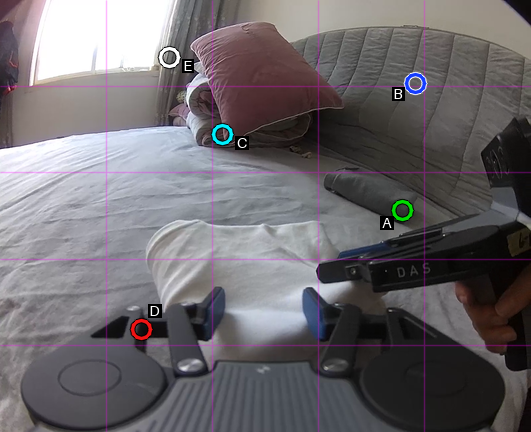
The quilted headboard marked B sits 61 cm from the camera.
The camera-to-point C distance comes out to 85 cm.
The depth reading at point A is 44 cm.
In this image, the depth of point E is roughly 170 cm.
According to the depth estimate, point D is 8 cm from the camera.
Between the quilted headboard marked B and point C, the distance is 73 cm.
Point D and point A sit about 49 cm from each other.
